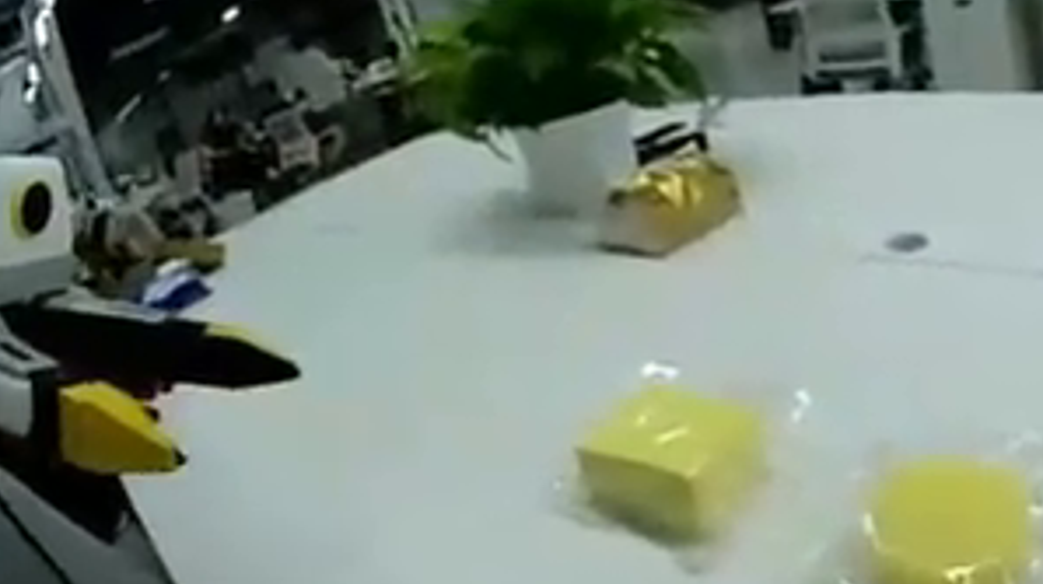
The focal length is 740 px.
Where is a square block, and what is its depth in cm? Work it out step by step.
Pixel: (673, 456)
Opposite edges: (582, 437), (754, 485)
Apparent span = sqrt((754 - 582)^2 + (485 - 437)^2) = 179 px
Physical span ≈ 9.9 cm
Distance = focal length * physical span / apparent span = 740 * 9.9 / 179 = 40.9 cm
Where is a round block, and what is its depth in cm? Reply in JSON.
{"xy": [946, 536], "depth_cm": 27.5}
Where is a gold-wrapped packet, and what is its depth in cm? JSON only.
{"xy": [673, 204], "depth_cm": 73.0}
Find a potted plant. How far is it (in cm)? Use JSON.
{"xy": [565, 50], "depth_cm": 81.5}
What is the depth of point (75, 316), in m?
0.265
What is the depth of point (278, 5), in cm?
502.6
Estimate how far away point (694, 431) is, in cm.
38.9
